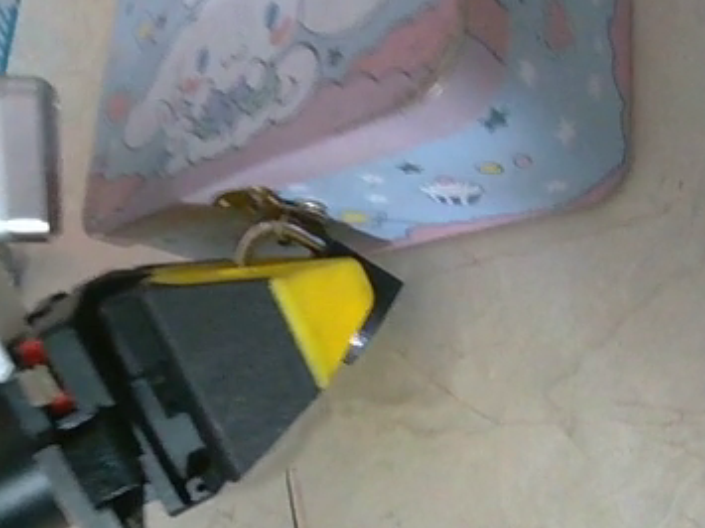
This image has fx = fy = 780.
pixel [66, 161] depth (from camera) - 51.4 cm
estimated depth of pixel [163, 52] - 25.6 cm
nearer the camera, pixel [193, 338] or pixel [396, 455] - pixel [193, 338]
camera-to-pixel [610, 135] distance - 20.3 cm
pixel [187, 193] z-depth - 22.4 cm
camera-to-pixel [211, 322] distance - 20.5 cm
